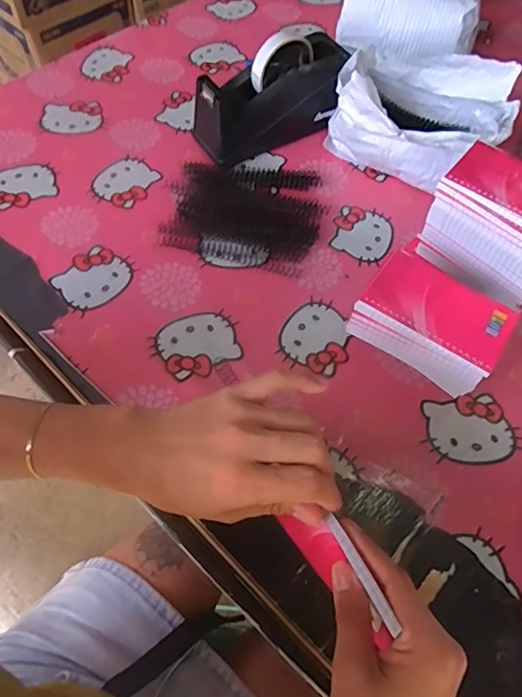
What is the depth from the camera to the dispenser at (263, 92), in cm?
64.0
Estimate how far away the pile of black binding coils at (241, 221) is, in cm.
61.6
